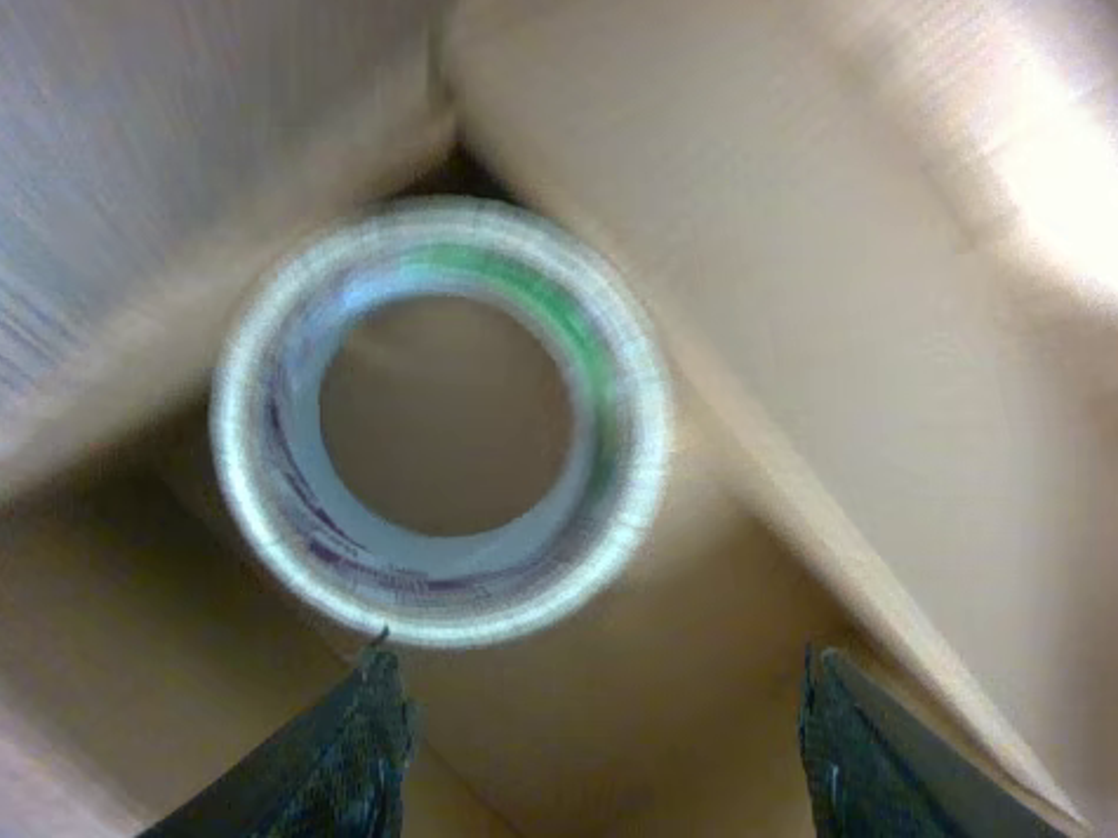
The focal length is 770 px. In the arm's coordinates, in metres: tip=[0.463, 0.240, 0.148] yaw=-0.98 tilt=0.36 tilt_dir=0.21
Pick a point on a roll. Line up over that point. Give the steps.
Roll: at (264, 450)
Where the gripper would land: (545, 476)
Gap right in the picture ≈ -0.068 m
Gap up in the picture ≈ 0.018 m
Picture right, in the arm's axes = (cos(yaw), sin(yaw)) = (cos(-0.98), sin(-0.98)) = (0.557, -0.830)
Picture up, in the arm's axes = (-sin(yaw), cos(yaw)) = (0.830, 0.557)
Move = gap right × picture right + gap up × picture up = -0.068 × (0.557, -0.830) + 0.018 × (0.830, 0.557) = (-0.023, 0.066) m
New position = tip + move = (0.463, 0.240) + (-0.023, 0.066) = (0.440, 0.306) m
Length of the move = √((-0.023)² + 0.066²) = 0.070 m
Lined up already (within 0.02 m)? 0.070 ≥ 0.02, so no
